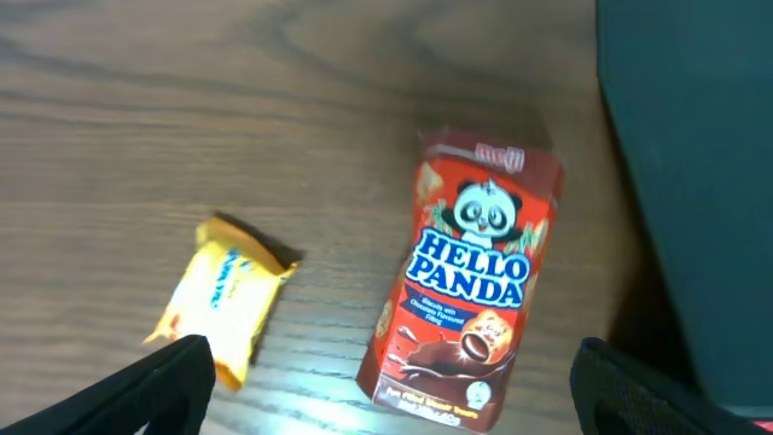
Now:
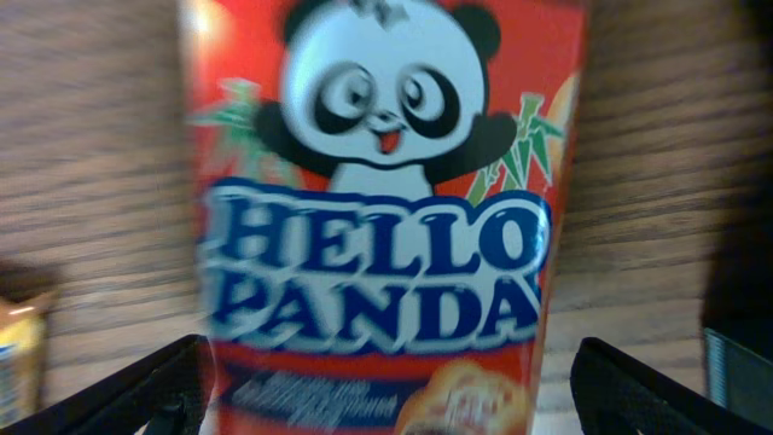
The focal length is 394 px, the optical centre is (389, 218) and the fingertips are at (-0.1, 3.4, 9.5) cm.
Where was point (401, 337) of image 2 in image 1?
[471, 295]
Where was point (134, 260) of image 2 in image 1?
[339, 256]
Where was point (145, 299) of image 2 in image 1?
[335, 277]
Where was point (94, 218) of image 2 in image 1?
[329, 234]
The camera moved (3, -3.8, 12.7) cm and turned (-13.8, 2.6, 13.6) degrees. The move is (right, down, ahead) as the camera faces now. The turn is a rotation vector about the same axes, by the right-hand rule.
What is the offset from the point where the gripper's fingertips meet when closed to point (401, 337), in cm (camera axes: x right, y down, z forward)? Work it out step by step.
Match in image 1: (471, 295)
Lens distortion: small
With the camera's turn undone = (471, 295) rotated by (13.8, -2.6, -13.6) degrees = (456, 181)
Disparity in y = 181 − 337 = -156 px
Pixels from centre = 181 − 218 = -37 px
Depth = (focal length × move down − pixels from centre × move ahead) ÷ disparity = (394 × (-3.8) − (-37) × 12.7) ÷ (-156) = (-1497.2 − (-469.9)) ÷ (-156) = -1027.3 ÷ (-156) = 6.6 cm
Right of the camera = (x − centre x) × depth ÷ focal length = (401 − 389) × 6.6 ÷ 394 = 0.2 cm
Down from the camera = (y − centre y) × depth ÷ focal length = (337 − 218) × 6.6 ÷ 394 = 2.0 cm
From the fingertips = (right, down, depth) − fingertips = (0.2, 2.0, 6.6) − (-0.1, 3.4, 9.5) = (0.3, -1.4, -2.9) cm
Between the fingers? no
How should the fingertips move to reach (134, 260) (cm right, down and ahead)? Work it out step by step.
Match in image 1: (339, 256)
Lens distortion: small
With the camera's turn undone = (339, 256) rotated by (13.8, -2.6, -13.6) degrees = (320, 174)
Disparity in x = 320 − 134 = 186 px
Pixels from centre = 320 − 389 = -69 px
Depth = (focal length × move right − pixels from centre × move ahead) ÷ disparity = (394 × 3 − (-69) × 12.7) ÷ 186 = (1182 − (-876.3)) ÷ 186 = 2058.3 ÷ 186 = 11.1 cm
Right of the camera = (x − centre x) × depth ÷ focal length = (134 − 389) × 11.1 ÷ 394 = -7.2 cm
Down from the camera = (y − centre y) × depth ÷ focal length = (260 − 218) × 11.1 ÷ 394 = 1.2 cm
From the fingertips = (right, down, depth) − fingertips = (-7.2, 1.2, 11.1) − (-0.1, 3.4, 9.5) = (-7.1, -2.2, 1.6) cm
Between the fingers? no
